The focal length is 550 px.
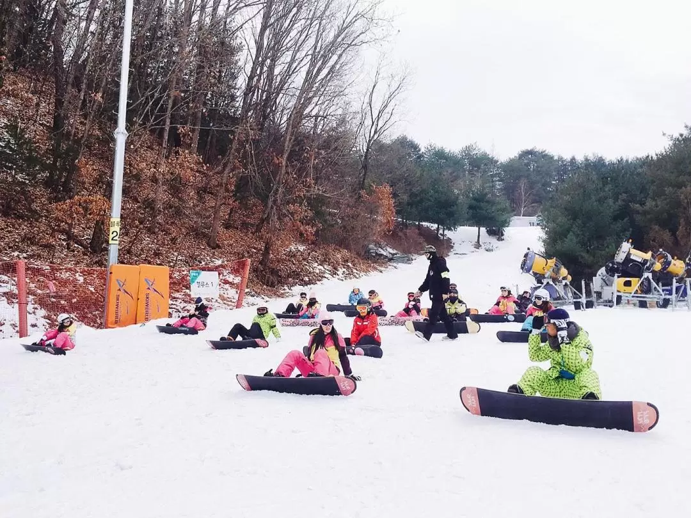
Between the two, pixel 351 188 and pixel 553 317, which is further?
pixel 351 188

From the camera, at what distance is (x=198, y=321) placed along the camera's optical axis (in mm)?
11953

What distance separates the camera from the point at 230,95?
25.2 metres

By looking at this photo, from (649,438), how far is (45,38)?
74.2ft

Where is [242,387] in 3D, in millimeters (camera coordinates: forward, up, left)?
(6539, -1543, 1229)

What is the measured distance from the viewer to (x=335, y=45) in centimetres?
2198

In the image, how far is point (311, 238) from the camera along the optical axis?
25.4 m

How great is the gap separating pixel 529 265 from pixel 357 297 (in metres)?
6.69

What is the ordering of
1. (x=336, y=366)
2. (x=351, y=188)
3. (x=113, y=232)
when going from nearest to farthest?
(x=336, y=366) → (x=113, y=232) → (x=351, y=188)

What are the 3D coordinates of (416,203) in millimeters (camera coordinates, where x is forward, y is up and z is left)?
(44906, 4548, -5810)

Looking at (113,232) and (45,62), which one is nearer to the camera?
(113,232)

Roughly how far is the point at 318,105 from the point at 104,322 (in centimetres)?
1405

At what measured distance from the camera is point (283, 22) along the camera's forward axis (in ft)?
70.1

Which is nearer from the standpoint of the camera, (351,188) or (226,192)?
(226,192)

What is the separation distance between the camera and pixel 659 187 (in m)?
31.4

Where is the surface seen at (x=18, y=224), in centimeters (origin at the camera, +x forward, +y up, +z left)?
(1530, 98, 917)

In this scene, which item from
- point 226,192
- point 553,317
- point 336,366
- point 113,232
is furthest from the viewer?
point 226,192

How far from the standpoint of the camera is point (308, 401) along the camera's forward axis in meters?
5.99

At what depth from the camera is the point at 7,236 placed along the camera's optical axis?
14.6 m

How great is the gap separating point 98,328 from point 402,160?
3767cm

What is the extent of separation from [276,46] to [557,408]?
65.1 feet

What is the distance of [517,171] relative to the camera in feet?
255

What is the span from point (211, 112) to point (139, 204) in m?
8.58
